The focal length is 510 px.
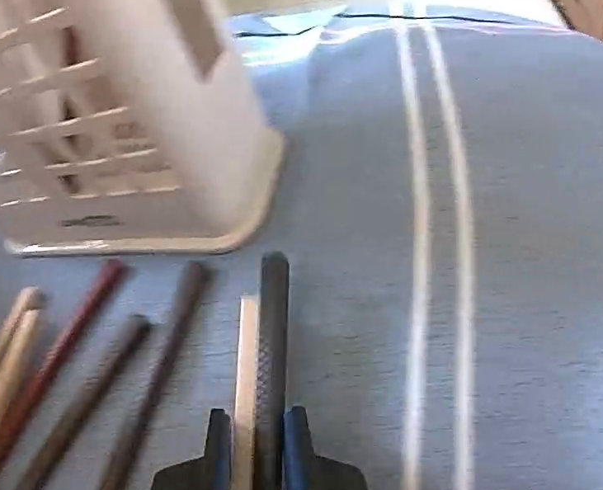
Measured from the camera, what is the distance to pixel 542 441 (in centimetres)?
10.8

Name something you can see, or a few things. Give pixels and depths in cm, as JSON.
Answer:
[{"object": "black chopstick", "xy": [272, 338], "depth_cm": 13.6}, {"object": "white basket", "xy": [71, 90], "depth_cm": 12.6}, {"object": "white chopstick", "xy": [245, 387], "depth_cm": 12.9}]

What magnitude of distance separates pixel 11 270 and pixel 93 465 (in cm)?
11.0

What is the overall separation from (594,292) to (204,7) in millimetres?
142

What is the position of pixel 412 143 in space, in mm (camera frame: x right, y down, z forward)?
(39, -36, 176)

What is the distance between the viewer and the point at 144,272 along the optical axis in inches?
7.15

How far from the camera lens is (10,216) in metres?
0.189

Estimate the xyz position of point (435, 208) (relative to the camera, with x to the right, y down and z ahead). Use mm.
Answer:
(43, -12, 158)

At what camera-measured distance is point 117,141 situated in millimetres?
142

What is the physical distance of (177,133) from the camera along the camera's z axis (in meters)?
0.141

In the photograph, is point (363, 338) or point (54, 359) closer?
point (363, 338)

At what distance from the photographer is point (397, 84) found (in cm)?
19.6

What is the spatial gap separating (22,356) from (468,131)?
0.597ft

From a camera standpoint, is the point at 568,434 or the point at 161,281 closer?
the point at 568,434

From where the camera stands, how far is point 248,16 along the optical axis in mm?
288

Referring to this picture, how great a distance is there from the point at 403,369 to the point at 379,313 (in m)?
0.019

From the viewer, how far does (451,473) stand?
11.1cm

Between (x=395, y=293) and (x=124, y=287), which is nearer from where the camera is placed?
(x=395, y=293)
